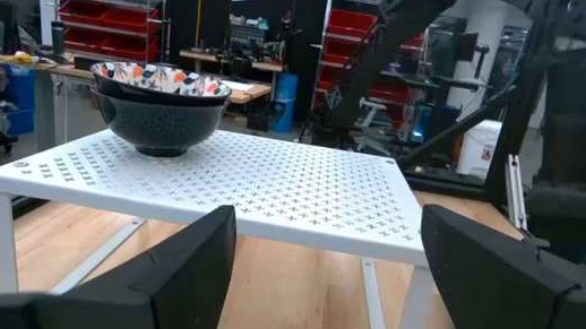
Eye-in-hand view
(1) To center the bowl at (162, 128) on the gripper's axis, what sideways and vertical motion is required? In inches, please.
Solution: 4.8 in to the left, then 0.8 in down
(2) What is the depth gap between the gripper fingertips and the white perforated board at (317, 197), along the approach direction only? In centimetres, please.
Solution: approx. 16.7 cm
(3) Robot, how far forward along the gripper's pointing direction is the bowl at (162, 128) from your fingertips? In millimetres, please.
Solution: approx. 193 mm
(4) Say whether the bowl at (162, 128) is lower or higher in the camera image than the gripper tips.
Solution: higher
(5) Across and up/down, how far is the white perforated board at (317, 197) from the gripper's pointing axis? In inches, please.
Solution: 0.1 in to the right, then 2.8 in down
